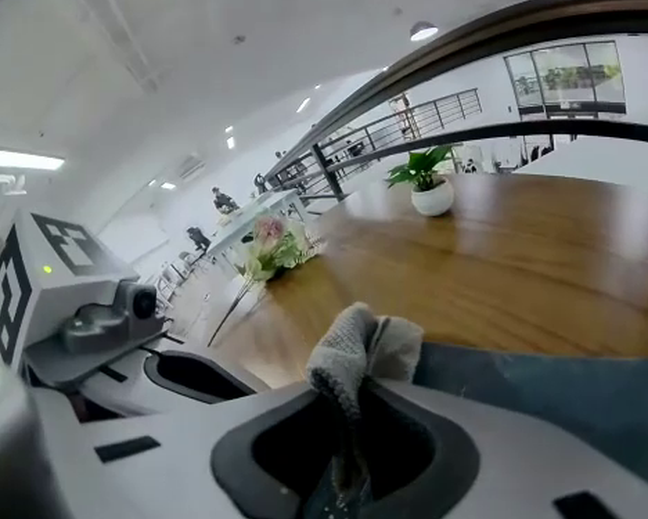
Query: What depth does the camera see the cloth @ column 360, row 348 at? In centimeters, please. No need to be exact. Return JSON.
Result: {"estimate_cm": 10}
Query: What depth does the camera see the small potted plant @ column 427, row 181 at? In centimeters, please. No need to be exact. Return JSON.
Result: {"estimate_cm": 26}
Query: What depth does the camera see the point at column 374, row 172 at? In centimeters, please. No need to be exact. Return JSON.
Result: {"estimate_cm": 386}
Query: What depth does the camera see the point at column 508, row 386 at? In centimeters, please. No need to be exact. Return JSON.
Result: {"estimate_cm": 7}
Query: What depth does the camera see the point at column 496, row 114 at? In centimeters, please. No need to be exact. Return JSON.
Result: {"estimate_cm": 361}
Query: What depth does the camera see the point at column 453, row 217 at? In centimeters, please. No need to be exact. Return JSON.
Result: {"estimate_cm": 25}
